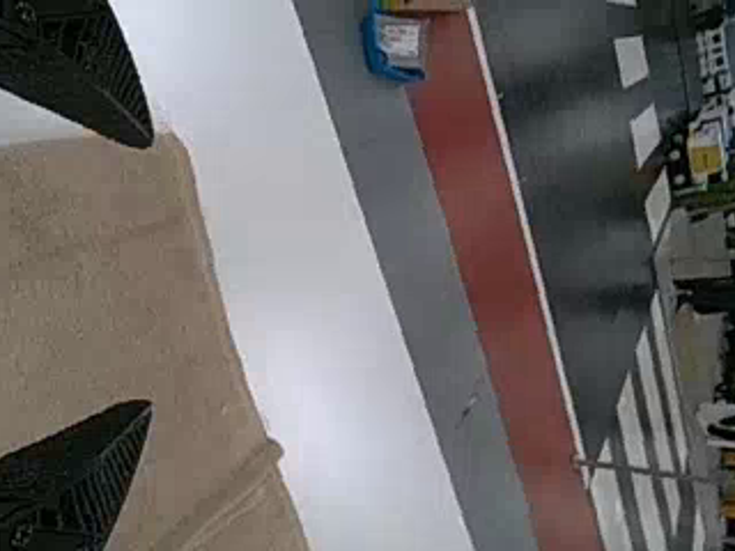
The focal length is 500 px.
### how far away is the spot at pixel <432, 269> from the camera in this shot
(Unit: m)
2.14

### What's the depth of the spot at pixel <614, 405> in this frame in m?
3.99

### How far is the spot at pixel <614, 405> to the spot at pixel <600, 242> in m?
1.32

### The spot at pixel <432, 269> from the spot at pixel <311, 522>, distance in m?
1.76

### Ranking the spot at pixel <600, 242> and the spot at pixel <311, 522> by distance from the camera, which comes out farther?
spot at pixel <600, 242>

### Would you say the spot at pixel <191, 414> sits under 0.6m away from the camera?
Yes.

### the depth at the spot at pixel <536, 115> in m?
3.33

